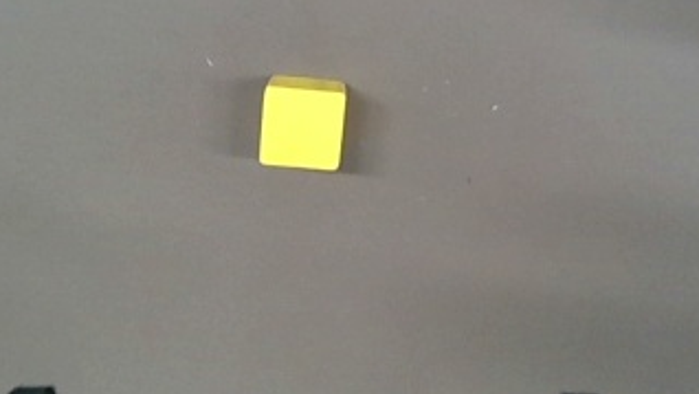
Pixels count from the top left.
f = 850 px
Operator: 1 inch of clearance, enough for the yellow block? (yes/no)
Robot: no
